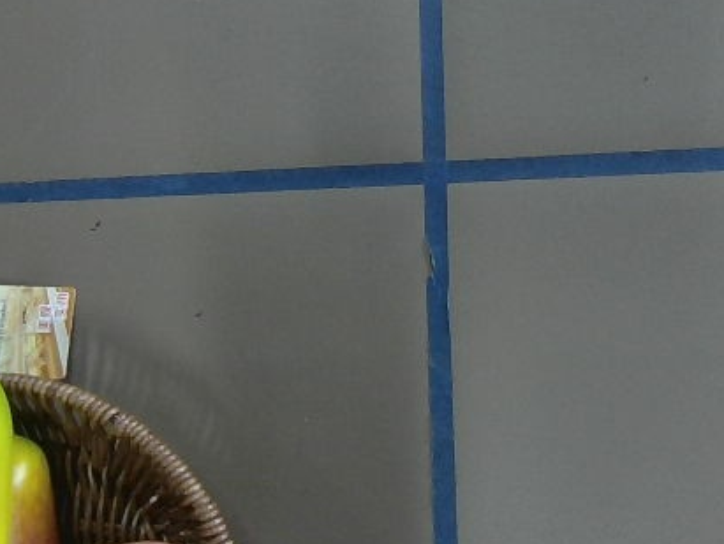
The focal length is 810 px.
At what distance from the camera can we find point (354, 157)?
1.199 ft

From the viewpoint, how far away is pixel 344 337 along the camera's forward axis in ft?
1.200

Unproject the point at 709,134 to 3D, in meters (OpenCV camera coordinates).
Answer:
(0.148, -0.058, 0.339)

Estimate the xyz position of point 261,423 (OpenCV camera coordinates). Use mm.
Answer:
(-45, 67, 372)

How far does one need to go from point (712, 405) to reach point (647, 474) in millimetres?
40

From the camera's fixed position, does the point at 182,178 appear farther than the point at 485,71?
Yes

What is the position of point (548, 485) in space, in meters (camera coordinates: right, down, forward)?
(0.079, 0.090, 0.351)

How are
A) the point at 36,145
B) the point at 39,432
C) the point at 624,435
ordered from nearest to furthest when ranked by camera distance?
the point at 624,435 < the point at 39,432 < the point at 36,145

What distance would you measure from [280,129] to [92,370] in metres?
0.141

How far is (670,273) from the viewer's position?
1.123ft

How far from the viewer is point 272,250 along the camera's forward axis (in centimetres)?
37.2

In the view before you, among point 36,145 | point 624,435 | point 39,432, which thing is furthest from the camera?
point 36,145

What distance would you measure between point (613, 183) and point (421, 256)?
0.291 feet

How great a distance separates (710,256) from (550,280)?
6.8 centimetres

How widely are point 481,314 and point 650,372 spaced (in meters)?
0.075

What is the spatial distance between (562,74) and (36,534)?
29.2cm

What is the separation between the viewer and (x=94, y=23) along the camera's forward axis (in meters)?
0.388

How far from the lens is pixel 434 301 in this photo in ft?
1.179

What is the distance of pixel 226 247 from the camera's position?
375mm

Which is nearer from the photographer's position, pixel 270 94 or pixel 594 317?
pixel 594 317

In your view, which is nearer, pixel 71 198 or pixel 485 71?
pixel 485 71

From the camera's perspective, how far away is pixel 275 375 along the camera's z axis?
371mm

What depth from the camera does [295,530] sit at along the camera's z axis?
36.8 centimetres
